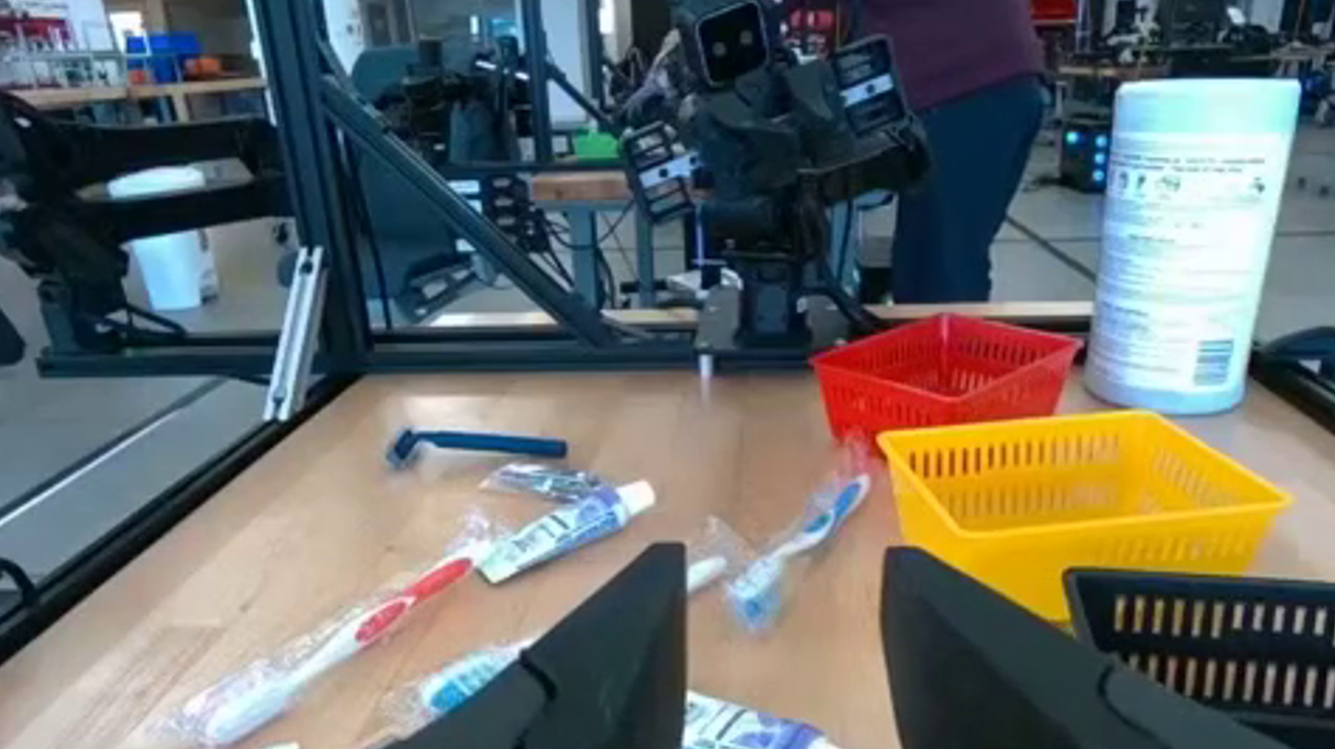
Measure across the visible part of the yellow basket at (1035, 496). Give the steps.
True span ≈ 16.3 cm
Opposite edges: (905, 534), (1292, 498)
Apparent span = √((1292 - 905)² + (534 - 498)²) = 389 px
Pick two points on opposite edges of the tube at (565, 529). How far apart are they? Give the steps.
True span ≈ 10.3 cm
Opposite edges: (480, 570), (651, 490)
Apparent span = √((651 - 480)² + (570 - 490)²) = 189 px
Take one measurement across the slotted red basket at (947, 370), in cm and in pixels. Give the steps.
True span ≈ 16.7 cm
Opposite edges: (823, 396), (1076, 350)
Apparent span = √((1076 - 823)² + (396 - 350)²) = 257 px
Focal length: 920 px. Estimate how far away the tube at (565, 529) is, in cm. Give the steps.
Depth = focal length · true span / apparent span = 920 · 10.3 / 189 = 50.1 cm
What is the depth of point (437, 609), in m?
0.436
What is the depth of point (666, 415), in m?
0.666
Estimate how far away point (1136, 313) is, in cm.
61.8
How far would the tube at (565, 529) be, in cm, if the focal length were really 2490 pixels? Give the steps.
Depth = focal length · true span / apparent span = 2490 · 10.3 / 189 = 135.7 cm
